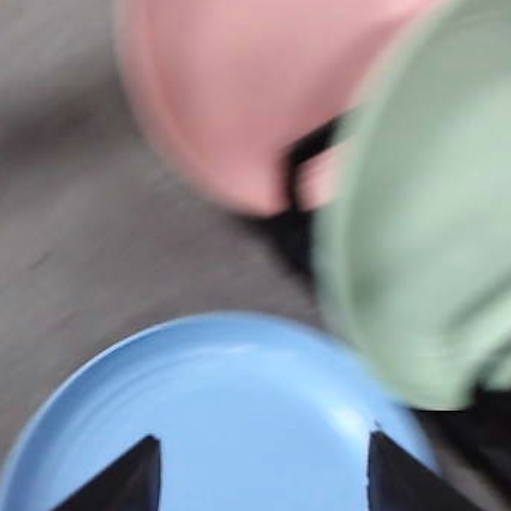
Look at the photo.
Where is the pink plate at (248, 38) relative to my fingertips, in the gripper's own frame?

Left by 8 mm / up by 69 mm / forward by 301 mm.

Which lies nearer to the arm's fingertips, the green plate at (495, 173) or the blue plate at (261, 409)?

The blue plate.

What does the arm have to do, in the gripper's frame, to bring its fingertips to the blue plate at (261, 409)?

Left by 1 mm / down by 106 mm / forward by 194 mm.

